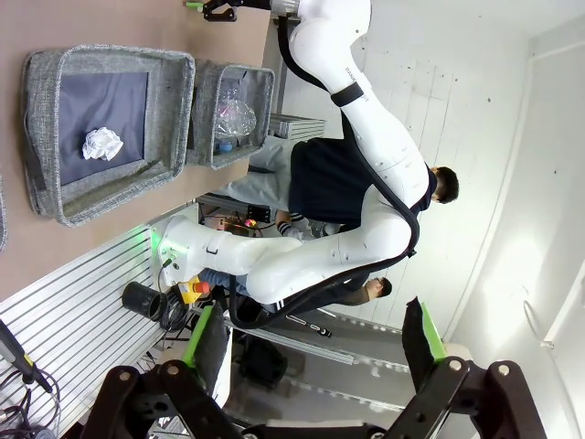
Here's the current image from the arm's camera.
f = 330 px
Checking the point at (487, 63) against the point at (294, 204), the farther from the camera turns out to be the point at (487, 63).
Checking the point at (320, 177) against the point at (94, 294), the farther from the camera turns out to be the point at (320, 177).
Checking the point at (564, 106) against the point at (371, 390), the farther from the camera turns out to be the point at (371, 390).
